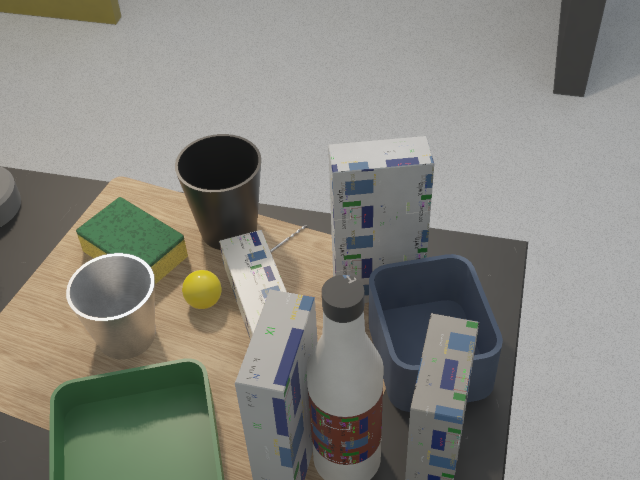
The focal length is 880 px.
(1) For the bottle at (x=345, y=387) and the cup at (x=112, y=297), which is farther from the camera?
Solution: The cup
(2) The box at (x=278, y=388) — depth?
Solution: Approximately 24.7 in
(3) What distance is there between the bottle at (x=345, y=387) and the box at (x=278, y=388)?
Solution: Approximately 2.3 in
